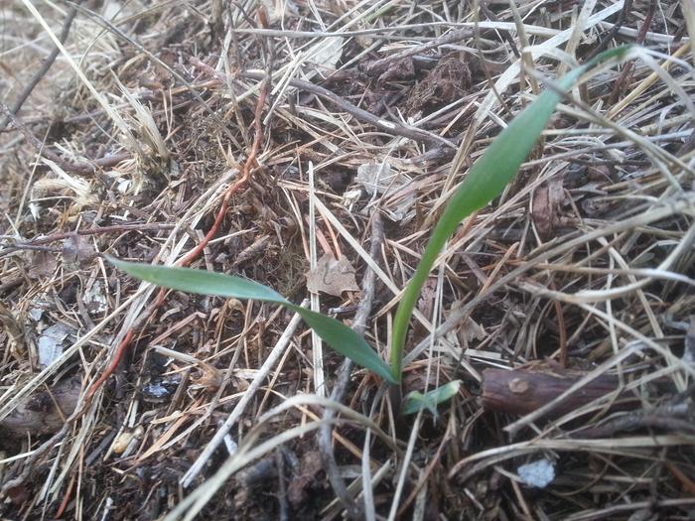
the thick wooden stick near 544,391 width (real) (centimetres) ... 1.6
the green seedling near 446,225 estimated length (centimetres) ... 15.7
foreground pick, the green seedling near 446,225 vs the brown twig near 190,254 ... green seedling
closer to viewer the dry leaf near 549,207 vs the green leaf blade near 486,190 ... green leaf blade
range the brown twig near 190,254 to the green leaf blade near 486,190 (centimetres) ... 14.4
